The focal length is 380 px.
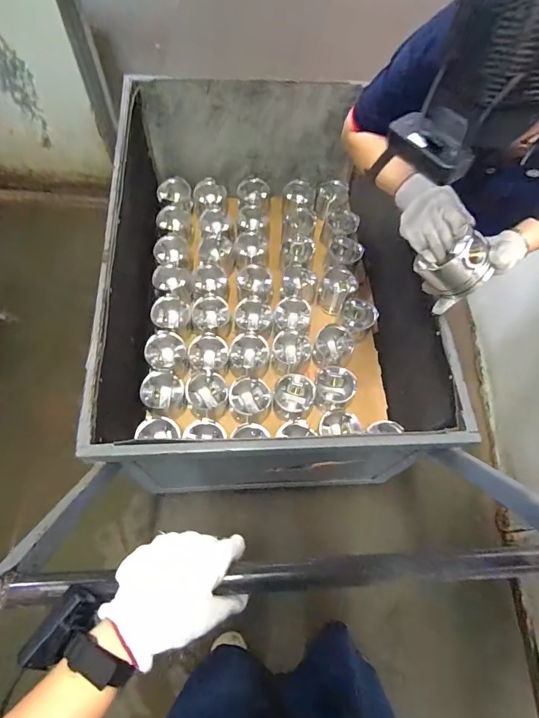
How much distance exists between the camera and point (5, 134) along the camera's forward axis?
1741 millimetres

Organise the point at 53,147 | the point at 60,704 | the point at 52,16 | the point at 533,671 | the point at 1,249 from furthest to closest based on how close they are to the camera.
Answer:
the point at 1,249
the point at 53,147
the point at 52,16
the point at 533,671
the point at 60,704

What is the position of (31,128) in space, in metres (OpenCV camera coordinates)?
(-0.973, -0.917, 1.713)

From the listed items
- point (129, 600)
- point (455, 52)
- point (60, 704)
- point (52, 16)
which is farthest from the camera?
point (52, 16)

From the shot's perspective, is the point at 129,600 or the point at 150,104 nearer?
the point at 129,600

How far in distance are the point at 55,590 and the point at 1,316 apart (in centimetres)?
168.9

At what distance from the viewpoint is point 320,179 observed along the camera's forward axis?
1.458 meters

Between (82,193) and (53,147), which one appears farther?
(82,193)

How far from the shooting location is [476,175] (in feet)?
2.575

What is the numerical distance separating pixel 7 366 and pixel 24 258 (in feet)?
1.812

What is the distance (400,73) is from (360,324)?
60.7cm

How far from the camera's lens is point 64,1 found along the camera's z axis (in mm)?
1388

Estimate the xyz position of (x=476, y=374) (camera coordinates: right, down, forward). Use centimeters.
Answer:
(84.2, 8.0, 157.5)

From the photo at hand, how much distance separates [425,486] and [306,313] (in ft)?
2.346

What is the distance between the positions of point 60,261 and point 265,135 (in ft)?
4.138

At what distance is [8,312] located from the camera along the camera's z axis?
174.3cm

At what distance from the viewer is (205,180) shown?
1.437 m

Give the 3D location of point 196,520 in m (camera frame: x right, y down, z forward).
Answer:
(-0.248, 0.561, 1.248)

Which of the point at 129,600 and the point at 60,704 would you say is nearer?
the point at 60,704

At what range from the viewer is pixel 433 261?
75.2 cm

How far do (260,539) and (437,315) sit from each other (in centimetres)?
92.4

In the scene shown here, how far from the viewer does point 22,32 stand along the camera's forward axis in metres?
1.467

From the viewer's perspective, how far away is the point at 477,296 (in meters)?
1.585
